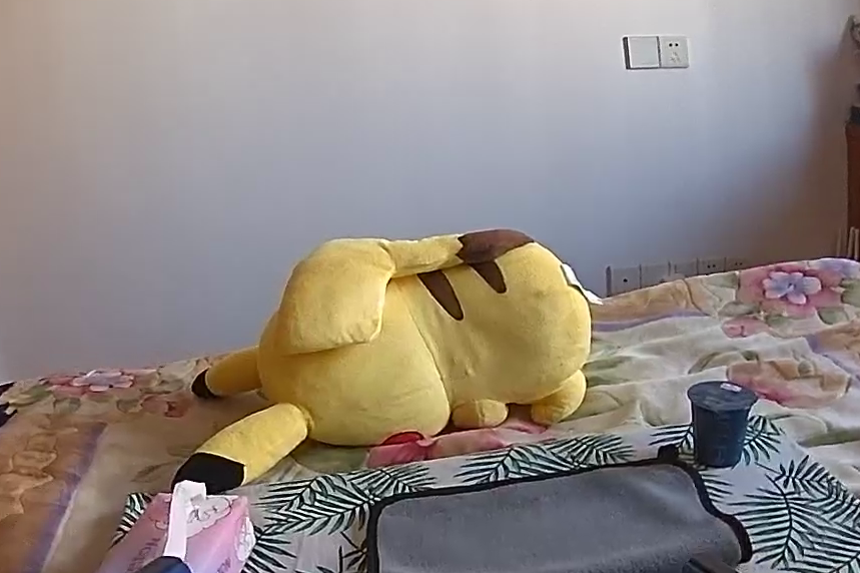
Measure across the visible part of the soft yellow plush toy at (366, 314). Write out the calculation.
Physical size ≈ 21.7 cm
Edge pixels: (351, 240), (391, 434)
Apparent size = √((391 - 351)² + (434 - 240)²) = 198 px
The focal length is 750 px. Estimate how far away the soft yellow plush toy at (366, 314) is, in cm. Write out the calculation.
Distance from the camera = focal length × physical size / apparent size = 750 × 21.7 / 198 = 82.2 cm
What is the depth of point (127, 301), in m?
1.757
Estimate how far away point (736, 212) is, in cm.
181.3
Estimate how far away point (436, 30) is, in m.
1.584
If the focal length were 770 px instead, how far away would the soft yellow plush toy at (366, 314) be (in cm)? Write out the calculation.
Distance from the camera = focal length × physical size / apparent size = 770 × 21.7 / 198 = 84.4 cm
